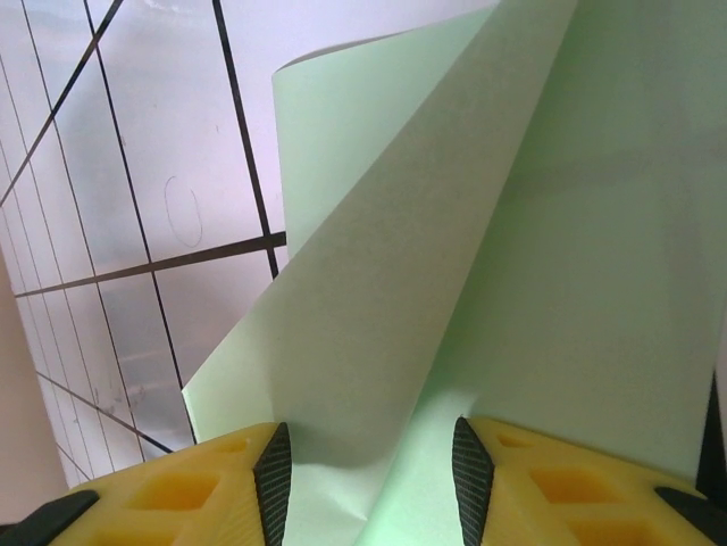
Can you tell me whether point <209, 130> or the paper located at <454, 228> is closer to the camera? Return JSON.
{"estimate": "paper located at <454, 228>"}
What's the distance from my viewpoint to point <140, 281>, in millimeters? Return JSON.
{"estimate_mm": 218}
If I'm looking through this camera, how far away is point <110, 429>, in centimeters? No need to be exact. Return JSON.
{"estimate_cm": 34}
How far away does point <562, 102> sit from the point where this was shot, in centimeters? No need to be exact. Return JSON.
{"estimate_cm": 7}
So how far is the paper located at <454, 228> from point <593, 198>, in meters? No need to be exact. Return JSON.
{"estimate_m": 0.02}
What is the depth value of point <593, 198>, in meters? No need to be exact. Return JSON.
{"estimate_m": 0.07}
